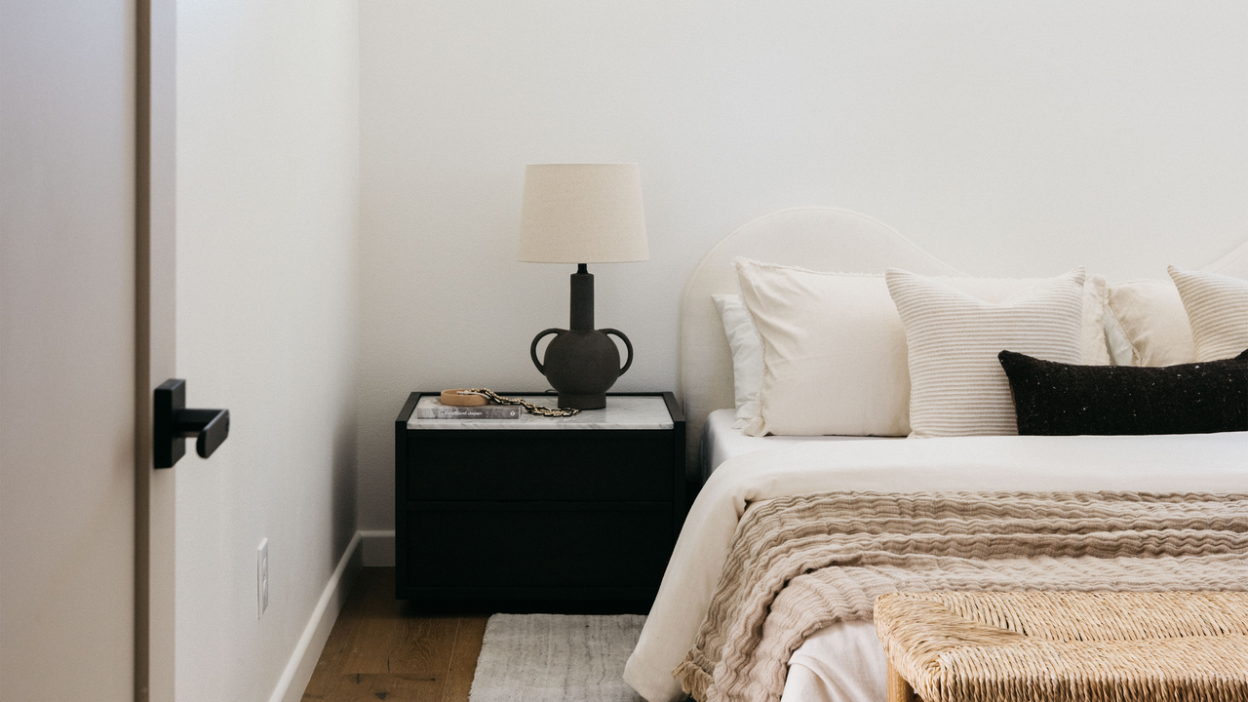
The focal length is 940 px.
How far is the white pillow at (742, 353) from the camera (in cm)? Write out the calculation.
Edges: (722, 293), (744, 428)
Real span ≈ 36.7 cm
Apparent span = √((744 − 722)² + (428 − 293)²) = 137 px
Distance = focal length × real span / apparent span = 940 × 36.7 / 137 = 251.8 cm
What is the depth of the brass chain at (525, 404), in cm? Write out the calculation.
Edges: (458, 390), (573, 416)
Real span ≈ 30.7 cm
Apparent span = √((573 − 458)² + (416 − 390)²) = 118 px
Distance = focal length × real span / apparent span = 940 × 30.7 / 118 = 244.6 cm
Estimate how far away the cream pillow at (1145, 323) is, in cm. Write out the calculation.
Edges: (1110, 309), (1185, 309)
Real span ≈ 19.6 cm
Apparent span = 1185 − 1110 = 75 px
Distance = focal length × real span / apparent span = 940 × 19.6 / 75 = 245.7 cm
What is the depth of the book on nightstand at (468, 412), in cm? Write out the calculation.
Edges: (417, 410), (520, 410)
Real span ≈ 26.0 cm
Apparent span = 520 − 417 = 103 px
Distance = focal length × real span / apparent span = 940 × 26.0 / 103 = 237.3 cm
